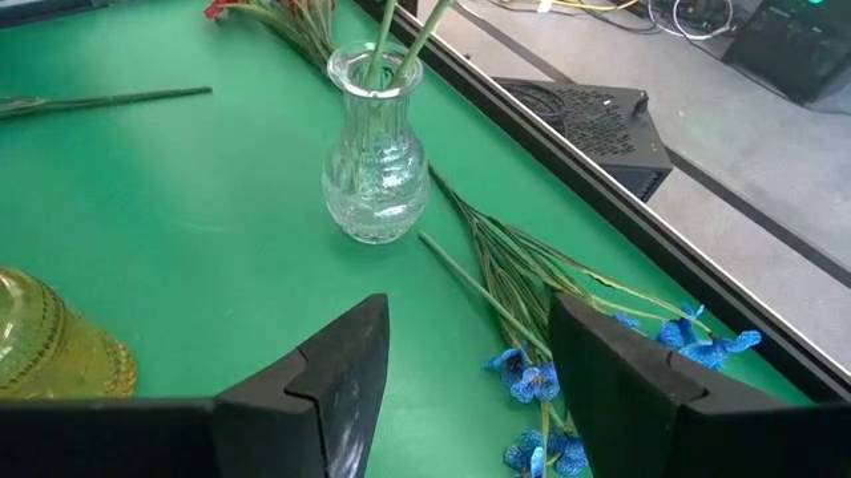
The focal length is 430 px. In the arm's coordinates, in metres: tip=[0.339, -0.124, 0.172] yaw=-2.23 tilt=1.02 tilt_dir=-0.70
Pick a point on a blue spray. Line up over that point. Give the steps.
Blue spray: at (533, 379)
Spot straight below the gripper: (428, 459)
Offset right in the picture ≈ 0.060 m
Offset up in the picture ≈ 0.039 m
Picture right, in the arm's axes = (cos(yaw), sin(yaw)) = (cos(-2.23), sin(-2.23)) = (-0.612, -0.790)
Picture up, in the arm's axes = (-sin(yaw), cos(yaw)) = (0.790, -0.612)
Move = offset right × picture right + offset up × picture up = 0.060 × (-0.612, -0.790) + 0.039 × (0.790, -0.612) = (-0.006, -0.071) m
Goal = tip + move = (0.339, -0.124) + (-0.006, -0.071) = (0.333, -0.195) m
Length of the move = √((-0.006)² + (-0.071)²) = 0.071 m
Lined up before moving (within 0.02 m)? 0.071 ≥ 0.02, so no
